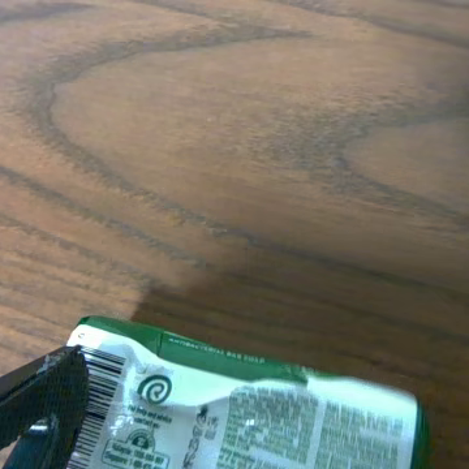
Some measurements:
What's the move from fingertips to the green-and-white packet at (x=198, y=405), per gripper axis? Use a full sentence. The fingertips will meet the green-and-white packet at (x=198, y=405) after a gripper-frame move of 1.9 cm to the left, 0.2 cm down and 0.3 cm back.
